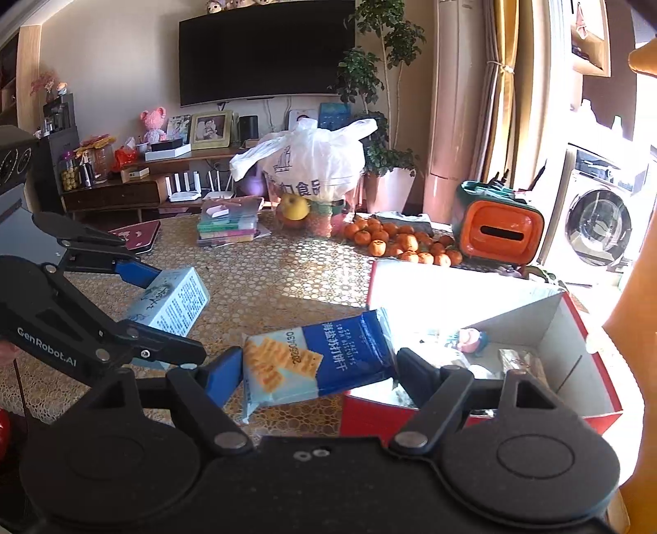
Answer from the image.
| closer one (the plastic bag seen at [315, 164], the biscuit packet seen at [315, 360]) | The biscuit packet |
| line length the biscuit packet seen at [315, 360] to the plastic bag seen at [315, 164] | 19 inches |
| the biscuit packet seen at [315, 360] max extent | 3 inches |
